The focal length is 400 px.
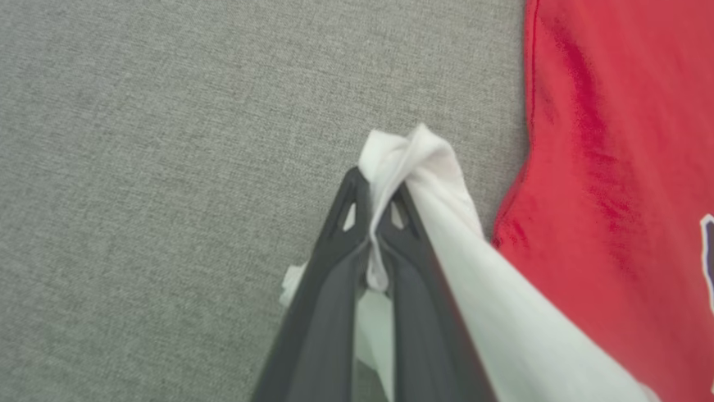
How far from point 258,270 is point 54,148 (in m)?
0.09

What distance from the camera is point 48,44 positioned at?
0.536ft

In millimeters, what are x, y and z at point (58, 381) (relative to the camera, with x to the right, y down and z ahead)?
(-92, 56, 128)

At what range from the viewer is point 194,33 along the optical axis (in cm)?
17.1

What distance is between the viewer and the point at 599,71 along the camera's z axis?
17.3cm

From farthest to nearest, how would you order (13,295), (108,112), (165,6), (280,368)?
(165,6) > (108,112) > (13,295) > (280,368)

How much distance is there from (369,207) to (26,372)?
12.5 centimetres

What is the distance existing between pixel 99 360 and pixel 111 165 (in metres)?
0.07

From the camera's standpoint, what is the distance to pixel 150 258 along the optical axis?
139 millimetres

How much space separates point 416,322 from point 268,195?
0.09 m

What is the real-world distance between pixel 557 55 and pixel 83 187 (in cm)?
20.8

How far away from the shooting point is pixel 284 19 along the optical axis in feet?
0.58

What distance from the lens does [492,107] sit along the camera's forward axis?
16.9cm

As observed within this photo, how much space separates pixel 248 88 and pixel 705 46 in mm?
234

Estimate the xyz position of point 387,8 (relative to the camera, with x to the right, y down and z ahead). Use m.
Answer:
(0.015, -0.094, 0.186)

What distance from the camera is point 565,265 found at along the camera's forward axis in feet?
0.49

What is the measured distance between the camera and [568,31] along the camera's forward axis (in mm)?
183

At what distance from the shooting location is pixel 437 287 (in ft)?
0.24

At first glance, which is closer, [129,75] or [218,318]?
[218,318]

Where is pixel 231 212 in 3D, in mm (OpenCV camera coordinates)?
(-45, 4, 146)

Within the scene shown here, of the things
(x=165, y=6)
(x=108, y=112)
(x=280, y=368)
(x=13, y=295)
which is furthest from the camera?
(x=165, y=6)

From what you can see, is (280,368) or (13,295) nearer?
(280,368)

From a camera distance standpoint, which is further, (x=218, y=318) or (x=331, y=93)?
(x=331, y=93)
